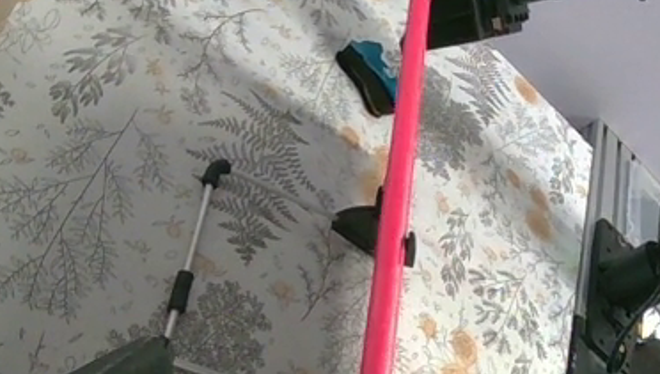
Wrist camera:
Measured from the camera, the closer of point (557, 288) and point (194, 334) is point (194, 334).
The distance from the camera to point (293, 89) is 25.1 inches.
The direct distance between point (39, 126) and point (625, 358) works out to 21.4 inches.
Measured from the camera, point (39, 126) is 18.5 inches away.
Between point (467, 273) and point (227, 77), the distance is 10.0 inches.
